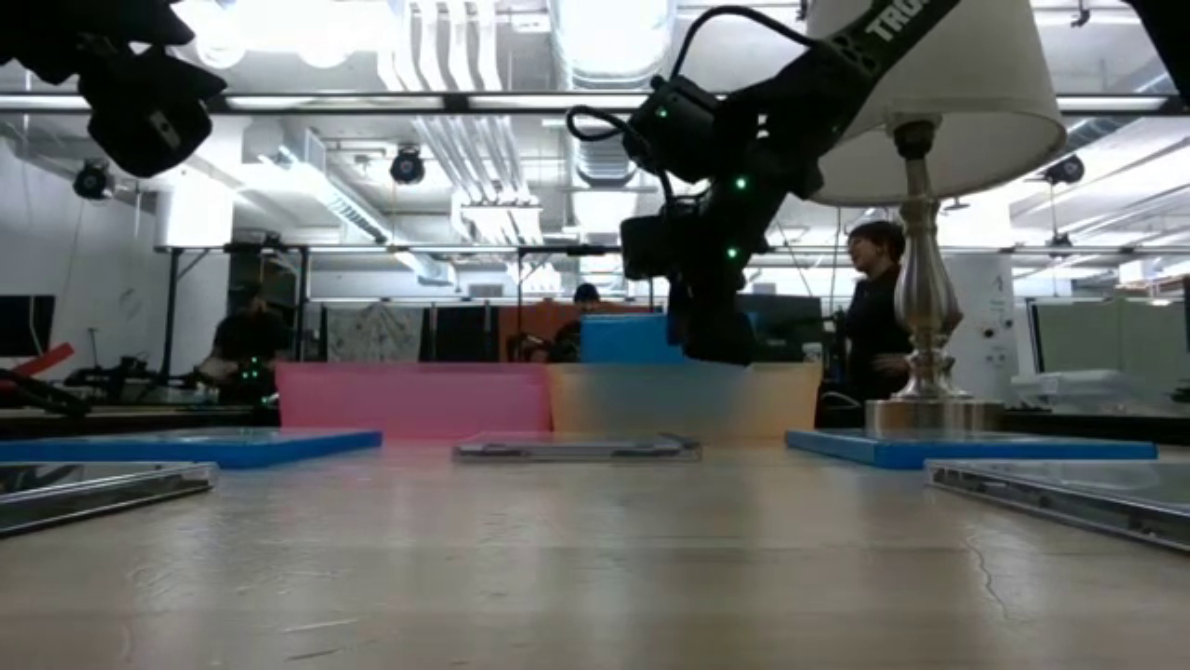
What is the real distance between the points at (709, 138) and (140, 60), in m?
0.367
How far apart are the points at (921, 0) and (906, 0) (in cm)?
1.0
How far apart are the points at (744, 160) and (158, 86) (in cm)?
36.7
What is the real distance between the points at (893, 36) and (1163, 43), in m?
0.177
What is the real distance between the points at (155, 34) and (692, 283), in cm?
38.0
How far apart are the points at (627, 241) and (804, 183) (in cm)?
14.3
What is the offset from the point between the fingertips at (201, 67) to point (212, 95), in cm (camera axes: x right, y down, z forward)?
-0.1, 1.1, 1.1
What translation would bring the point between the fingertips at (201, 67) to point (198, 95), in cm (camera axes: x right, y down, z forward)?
-0.8, 1.1, 0.9
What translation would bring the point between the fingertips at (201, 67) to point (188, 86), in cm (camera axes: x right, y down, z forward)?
-1.5, 0.5, 1.2
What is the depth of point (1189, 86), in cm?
40.9
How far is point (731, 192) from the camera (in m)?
0.457
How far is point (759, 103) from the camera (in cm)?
43.9
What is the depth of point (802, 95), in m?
0.429
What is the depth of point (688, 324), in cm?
48.1
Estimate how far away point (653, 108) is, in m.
0.471
